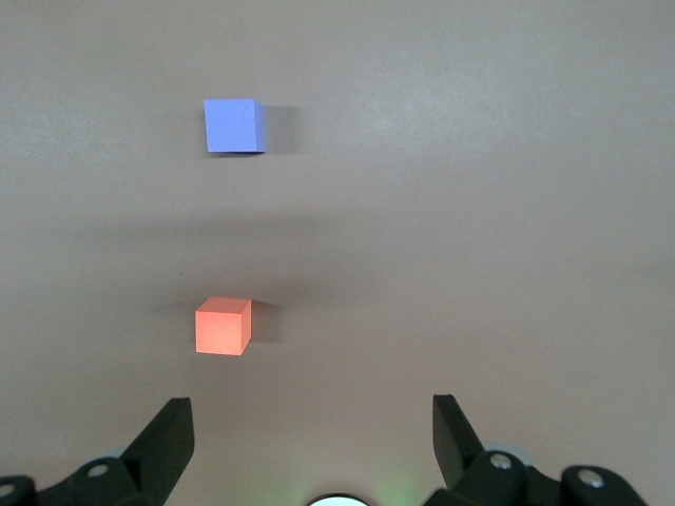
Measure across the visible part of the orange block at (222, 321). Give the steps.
Physical size ≈ 7.7 cm
Endpoints: (222, 353), (223, 298)
Apparent size = √((223 - 222)² + (353 - 298)²) = 55 px
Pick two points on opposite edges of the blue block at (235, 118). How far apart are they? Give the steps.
Physical size ≈ 6.0 cm
Endpoints: (235, 99), (235, 152)
Apparent size = 152 - 99 = 53 px
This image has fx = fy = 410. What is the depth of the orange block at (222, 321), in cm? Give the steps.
Distance from the camera = focal length · physical size / apparent size = 410 · 7.7 / 55 = 57.4 cm
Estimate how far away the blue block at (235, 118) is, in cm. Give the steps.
Distance from the camera = focal length · physical size / apparent size = 410 · 6.0 / 53 = 46.4 cm
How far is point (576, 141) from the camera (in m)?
0.535
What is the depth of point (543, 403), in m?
0.633
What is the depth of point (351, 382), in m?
0.631
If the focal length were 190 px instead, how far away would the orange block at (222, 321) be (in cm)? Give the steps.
Distance from the camera = focal length · physical size / apparent size = 190 · 7.7 / 55 = 26.6 cm
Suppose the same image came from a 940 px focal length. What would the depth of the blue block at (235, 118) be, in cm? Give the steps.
Distance from the camera = focal length · physical size / apparent size = 940 · 6.0 / 53 = 106.4 cm
